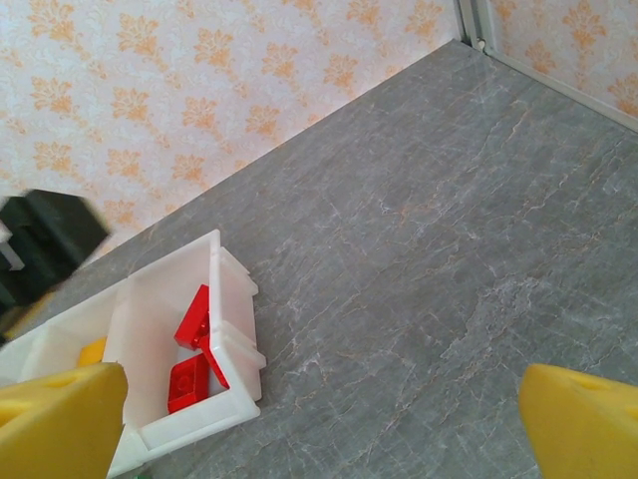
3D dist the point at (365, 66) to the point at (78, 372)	60.4 centimeters
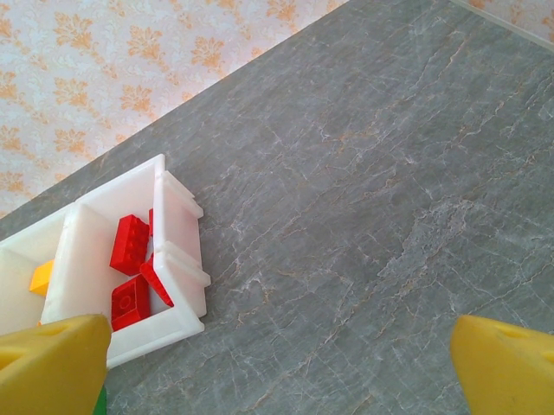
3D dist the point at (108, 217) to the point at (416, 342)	34.5 centimeters
